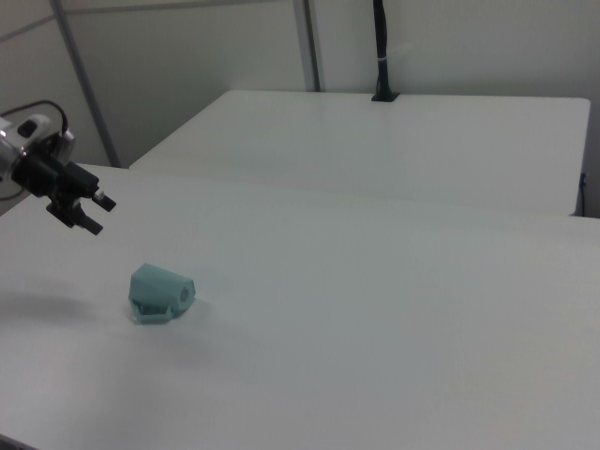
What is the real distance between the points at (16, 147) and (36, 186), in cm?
7.2
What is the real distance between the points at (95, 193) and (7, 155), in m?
0.157
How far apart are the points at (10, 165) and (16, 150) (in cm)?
2.7
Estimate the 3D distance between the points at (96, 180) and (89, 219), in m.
0.118
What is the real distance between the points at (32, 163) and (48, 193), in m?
0.070
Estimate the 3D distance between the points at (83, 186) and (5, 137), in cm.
15.6
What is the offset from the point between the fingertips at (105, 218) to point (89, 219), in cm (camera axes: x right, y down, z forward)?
-4.1, 0.1, 3.1
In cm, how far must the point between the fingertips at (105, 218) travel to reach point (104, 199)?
5.9
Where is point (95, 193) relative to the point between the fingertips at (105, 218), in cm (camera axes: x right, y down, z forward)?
-0.1, -4.4, -5.0
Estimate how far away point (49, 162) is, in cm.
100.2
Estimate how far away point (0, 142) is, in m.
0.969
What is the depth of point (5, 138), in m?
0.974
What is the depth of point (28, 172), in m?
0.987
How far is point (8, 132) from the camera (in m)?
0.981
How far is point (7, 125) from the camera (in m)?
0.992
